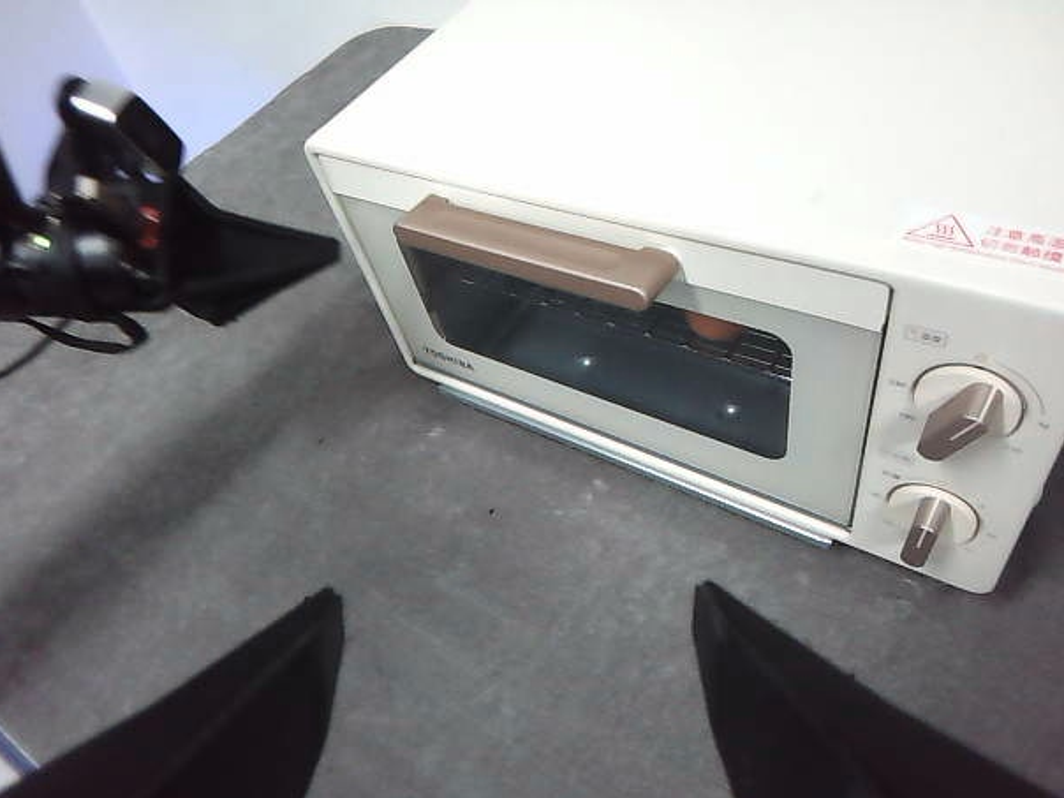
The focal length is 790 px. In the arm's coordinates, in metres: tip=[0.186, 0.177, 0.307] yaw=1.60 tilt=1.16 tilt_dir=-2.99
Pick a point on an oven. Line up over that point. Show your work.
Oven: pixel (677, 159)
Spot straight below the gripper: below the picture
Offset right in the picture ≈ 0.049 m
Offset up in the picture ≈ 0.243 m
Picture right, in the arm's axes = (cos(yaw), sin(yaw)) = (cos(1.60), sin(1.60)) = (-0.029, 1.000)
Picture up, in the arm's axes = (-sin(yaw), cos(yaw)) = (-1.000, -0.029)
Move = offset right × picture right + offset up × picture up = 0.049 × (-0.029, 1.000) + 0.243 × (-1.000, -0.029) = (-0.244, 0.042) m
Target = tip + move = (0.186, 0.177) + (-0.244, 0.042) = (-0.058, 0.219) m
Distance to move = √((-0.244)² + 0.042²) = 0.248 m
Already lined up (within 0.02 m)? 0.248 ≥ 0.02, so no
